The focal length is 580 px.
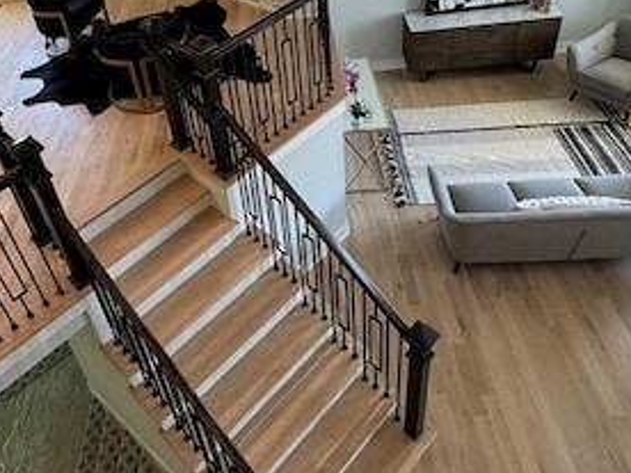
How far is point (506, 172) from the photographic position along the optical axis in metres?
5.85

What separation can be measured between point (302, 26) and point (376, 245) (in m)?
1.97

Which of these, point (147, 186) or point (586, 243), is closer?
point (147, 186)

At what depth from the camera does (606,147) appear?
610cm

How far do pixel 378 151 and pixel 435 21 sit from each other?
65.9 inches

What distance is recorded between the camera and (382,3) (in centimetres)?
630

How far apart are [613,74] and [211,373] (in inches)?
199

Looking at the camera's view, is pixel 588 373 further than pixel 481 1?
No

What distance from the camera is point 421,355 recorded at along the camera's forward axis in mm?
3221

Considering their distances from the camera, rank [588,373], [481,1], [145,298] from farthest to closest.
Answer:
[481,1]
[588,373]
[145,298]

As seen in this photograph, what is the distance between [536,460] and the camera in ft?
13.6

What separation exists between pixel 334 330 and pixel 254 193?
1.00m

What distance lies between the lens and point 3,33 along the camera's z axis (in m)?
5.51

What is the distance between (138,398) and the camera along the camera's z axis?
10.9ft

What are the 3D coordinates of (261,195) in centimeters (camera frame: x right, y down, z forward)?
(-37, -29, 381)

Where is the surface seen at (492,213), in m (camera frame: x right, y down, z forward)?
(1.22, -0.23, 4.58)

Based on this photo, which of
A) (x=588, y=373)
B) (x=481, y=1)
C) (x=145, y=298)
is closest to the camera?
(x=145, y=298)

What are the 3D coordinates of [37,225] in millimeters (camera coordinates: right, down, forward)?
(-1619, -64, 3171)

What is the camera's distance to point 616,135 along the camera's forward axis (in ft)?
20.4

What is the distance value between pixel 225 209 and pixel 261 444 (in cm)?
136

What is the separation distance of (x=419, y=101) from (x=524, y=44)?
4.17ft

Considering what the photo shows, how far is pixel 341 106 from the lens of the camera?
4287 millimetres

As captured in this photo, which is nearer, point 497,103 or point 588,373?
point 588,373
